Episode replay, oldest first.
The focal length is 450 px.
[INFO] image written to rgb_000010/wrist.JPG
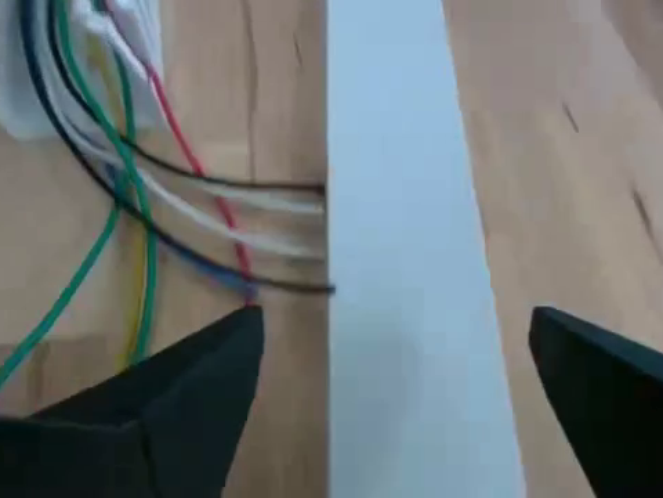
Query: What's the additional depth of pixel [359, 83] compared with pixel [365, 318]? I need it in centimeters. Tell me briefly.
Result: Pixel [359, 83] is farther from the camera than pixel [365, 318] by 4.3cm.
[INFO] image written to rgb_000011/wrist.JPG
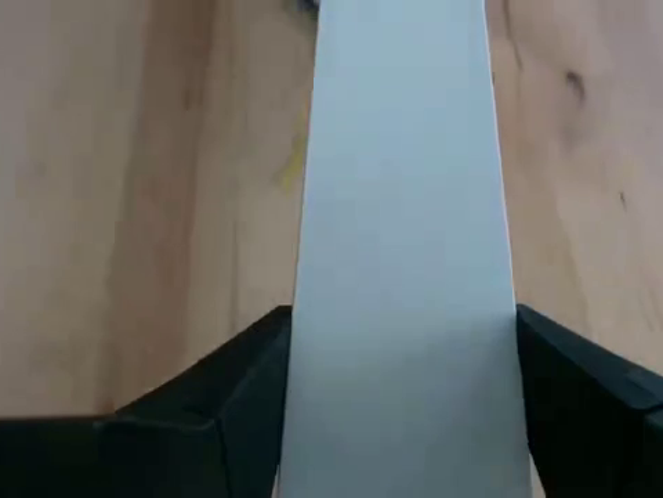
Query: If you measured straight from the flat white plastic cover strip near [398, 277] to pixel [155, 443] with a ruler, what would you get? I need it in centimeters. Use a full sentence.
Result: The segment joining the flat white plastic cover strip near [398, 277] and pixel [155, 443] has a length of 5.9cm.
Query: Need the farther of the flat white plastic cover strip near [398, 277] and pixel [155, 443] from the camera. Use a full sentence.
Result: Given the flat white plastic cover strip near [398, 277] and pixel [155, 443], the farther one from the lens is the flat white plastic cover strip near [398, 277].
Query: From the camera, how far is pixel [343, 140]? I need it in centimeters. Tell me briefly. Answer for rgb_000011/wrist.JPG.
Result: The z-distance from the camera to pixel [343, 140] is 10.6cm.
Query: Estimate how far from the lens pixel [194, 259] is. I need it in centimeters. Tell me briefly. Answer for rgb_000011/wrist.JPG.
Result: The range from the camera to pixel [194, 259] is 16.4cm.
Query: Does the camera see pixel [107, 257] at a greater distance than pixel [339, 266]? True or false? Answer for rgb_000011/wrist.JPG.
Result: true
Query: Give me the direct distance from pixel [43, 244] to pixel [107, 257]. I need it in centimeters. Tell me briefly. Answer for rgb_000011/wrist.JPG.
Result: Straight-line distance, pixel [43, 244] to pixel [107, 257]: 2.4cm.
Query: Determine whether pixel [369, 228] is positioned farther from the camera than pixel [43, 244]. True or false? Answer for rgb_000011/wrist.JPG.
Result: false
